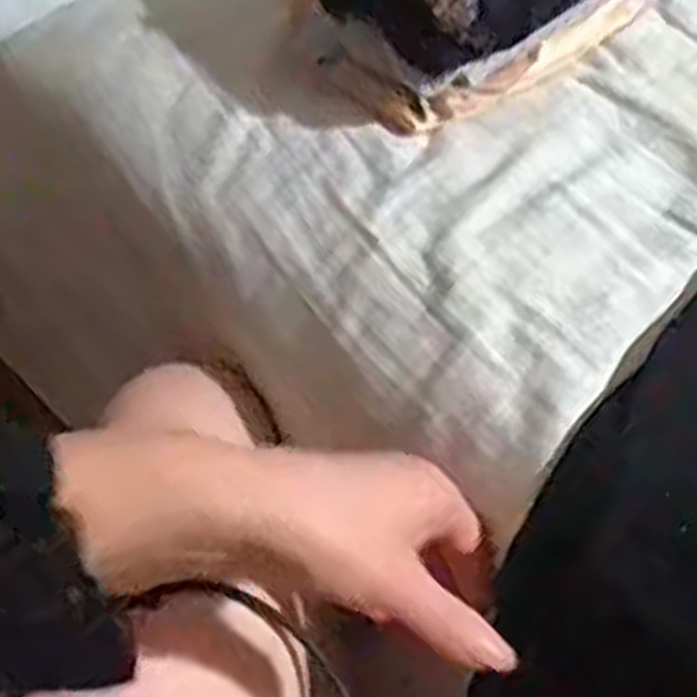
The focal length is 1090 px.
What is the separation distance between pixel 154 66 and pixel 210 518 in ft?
1.009

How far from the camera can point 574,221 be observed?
0.491 meters

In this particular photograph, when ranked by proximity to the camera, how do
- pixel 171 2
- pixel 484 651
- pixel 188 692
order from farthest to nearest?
pixel 171 2 → pixel 188 692 → pixel 484 651

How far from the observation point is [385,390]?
48.4 cm

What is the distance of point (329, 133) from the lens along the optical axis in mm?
545

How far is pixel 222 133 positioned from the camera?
541 millimetres

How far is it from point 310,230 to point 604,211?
131 mm

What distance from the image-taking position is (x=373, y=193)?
51.2 cm

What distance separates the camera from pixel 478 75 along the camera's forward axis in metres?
0.516

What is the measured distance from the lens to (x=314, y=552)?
38.2 centimetres

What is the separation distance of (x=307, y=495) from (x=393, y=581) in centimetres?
4.9

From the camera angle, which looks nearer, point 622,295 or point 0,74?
point 622,295

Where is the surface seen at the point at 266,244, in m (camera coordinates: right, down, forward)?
(-0.039, -0.049, 0.512)

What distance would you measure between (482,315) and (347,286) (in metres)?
0.064

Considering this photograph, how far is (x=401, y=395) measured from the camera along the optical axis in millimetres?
479

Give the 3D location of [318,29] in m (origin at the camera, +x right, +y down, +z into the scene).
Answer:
(-0.015, -0.158, 0.545)

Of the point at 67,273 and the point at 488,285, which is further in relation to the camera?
the point at 67,273

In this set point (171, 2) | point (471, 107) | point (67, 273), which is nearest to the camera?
point (471, 107)

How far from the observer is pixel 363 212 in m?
0.507

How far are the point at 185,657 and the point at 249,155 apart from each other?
238 mm

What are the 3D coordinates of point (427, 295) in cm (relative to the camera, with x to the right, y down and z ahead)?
(3.4, -2.3, 48.0)

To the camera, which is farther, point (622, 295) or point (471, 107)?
point (471, 107)

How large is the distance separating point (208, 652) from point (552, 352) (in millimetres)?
194
